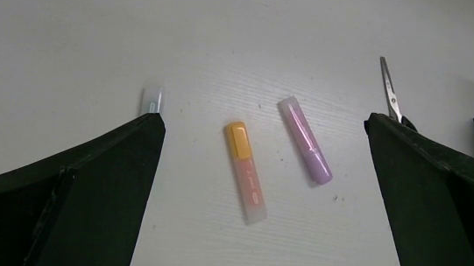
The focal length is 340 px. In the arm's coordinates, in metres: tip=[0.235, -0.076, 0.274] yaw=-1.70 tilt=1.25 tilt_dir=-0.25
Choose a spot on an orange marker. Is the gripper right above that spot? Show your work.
Orange marker: at (244, 170)
Spot straight below the gripper: (190, 172)
Offset right in the picture ≈ 0.060 m
Offset up in the picture ≈ 0.004 m
Picture right, in the arm's axes = (cos(yaw), sin(yaw)) = (cos(-1.70), sin(-1.70)) = (-0.129, -0.992)
Picture up, in the arm's axes = (-sin(yaw), cos(yaw)) = (0.992, -0.129)
Move = offset right × picture right + offset up × picture up = 0.060 × (-0.129, -0.992) + 0.004 × (0.992, -0.129) = (-0.004, -0.060) m
Goal = tip + move = (0.235, -0.076) + (-0.004, -0.060) = (0.231, -0.136) m
Length of the move = √((-0.004)² + (-0.060)²) = 0.060 m
Lined up (within 0.02 m)? 0.060 ≥ 0.02, so no
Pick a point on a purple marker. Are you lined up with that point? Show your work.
Purple marker: at (305, 152)
Spot straight below the gripper: (190, 172)
Offset right in the picture ≈ 0.139 m
Offset up in the picture ≈ 0.028 m
Picture right, in the arm's axes = (cos(yaw), sin(yaw)) = (cos(-1.70), sin(-1.70)) = (-0.129, -0.992)
Picture up, in the arm's axes = (-sin(yaw), cos(yaw)) = (0.992, -0.129)
Move = offset right × picture right + offset up × picture up = 0.139 × (-0.129, -0.992) + 0.028 × (0.992, -0.129) = (0.010, -0.142) m
Goal = tip + move = (0.235, -0.076) + (0.010, -0.142) = (0.245, -0.218) m
Length of the move = √(0.010² + (-0.142)²) = 0.142 m
Lined up (within 0.02 m)? 0.142 ≥ 0.02, so no
